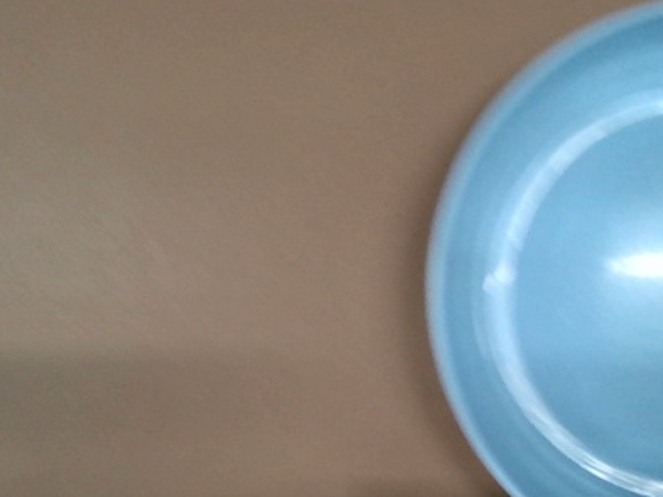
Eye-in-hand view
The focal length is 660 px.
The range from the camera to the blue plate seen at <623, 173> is 0.229 metres.
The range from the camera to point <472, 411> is 0.212 metres.
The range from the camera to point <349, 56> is 0.249 metres.
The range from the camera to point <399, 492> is 0.230 metres.
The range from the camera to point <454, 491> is 0.228 metres.
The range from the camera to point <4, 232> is 0.258 metres.
